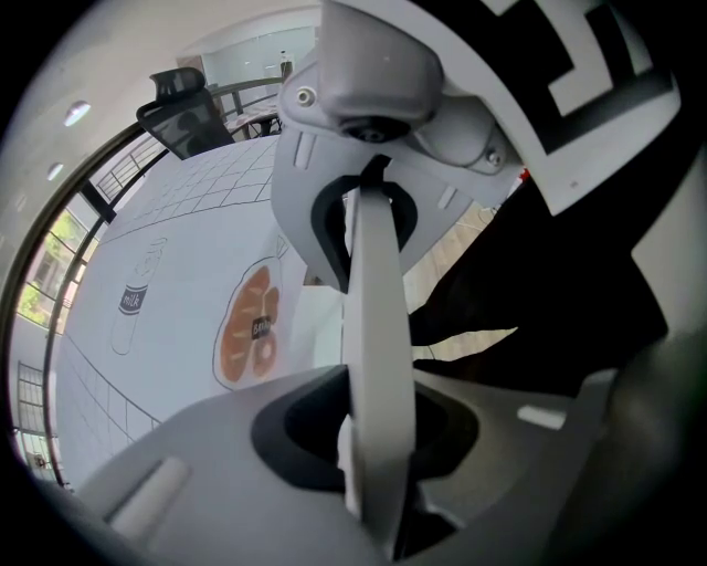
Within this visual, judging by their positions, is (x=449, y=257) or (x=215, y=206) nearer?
(x=215, y=206)

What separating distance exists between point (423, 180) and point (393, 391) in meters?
0.092

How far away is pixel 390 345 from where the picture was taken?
0.237 feet

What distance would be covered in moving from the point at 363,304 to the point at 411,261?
4.6cm

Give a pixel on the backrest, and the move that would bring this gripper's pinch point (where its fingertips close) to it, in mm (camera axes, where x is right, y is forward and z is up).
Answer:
(377, 332), offset (1, -35, 30)

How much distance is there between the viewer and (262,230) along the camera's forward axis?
18.4 centimetres

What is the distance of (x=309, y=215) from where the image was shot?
0.248 feet

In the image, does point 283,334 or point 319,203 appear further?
point 283,334

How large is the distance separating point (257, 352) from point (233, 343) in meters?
0.043

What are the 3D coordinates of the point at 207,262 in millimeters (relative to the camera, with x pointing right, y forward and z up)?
(-179, 158, 23)

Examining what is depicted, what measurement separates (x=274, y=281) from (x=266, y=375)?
0.398ft

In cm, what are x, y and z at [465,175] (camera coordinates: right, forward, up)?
(4.5, 5.5, 4.4)

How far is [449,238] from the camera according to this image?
1.245 m

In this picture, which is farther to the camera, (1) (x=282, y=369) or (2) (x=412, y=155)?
(1) (x=282, y=369)

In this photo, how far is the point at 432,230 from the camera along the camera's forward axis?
0.084m

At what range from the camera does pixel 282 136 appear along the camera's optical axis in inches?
1.91

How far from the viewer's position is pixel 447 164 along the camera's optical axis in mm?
46

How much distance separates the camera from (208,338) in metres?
0.120
